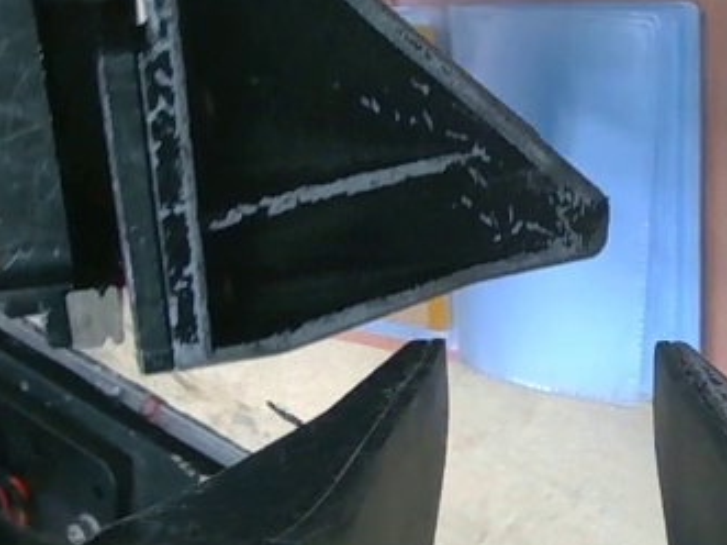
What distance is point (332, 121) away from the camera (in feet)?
0.52

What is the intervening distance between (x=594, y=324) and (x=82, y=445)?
0.794ft

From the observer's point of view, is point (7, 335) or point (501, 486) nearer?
point (501, 486)

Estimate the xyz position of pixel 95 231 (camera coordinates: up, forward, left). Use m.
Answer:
(0.006, 0.149, 0.038)

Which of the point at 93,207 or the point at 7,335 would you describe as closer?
the point at 93,207

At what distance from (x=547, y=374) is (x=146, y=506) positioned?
207 millimetres

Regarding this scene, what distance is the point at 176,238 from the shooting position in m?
0.14

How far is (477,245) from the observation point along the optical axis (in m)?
0.17

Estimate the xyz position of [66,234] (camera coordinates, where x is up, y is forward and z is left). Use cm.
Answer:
(0.6, 14.4, 4.0)

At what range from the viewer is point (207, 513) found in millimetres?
84

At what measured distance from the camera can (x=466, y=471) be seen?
11.55 inches

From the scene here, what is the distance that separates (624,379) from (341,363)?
0.11m

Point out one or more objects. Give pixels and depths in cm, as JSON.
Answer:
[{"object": "pale blue-grey sheet", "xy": [565, 346], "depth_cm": 24.7}]

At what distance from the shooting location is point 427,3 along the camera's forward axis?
0.25 metres

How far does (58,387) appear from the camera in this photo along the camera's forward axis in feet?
1.37

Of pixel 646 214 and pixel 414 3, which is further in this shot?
pixel 414 3

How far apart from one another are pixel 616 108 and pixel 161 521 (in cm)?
16.8

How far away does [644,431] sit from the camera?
9.74 inches
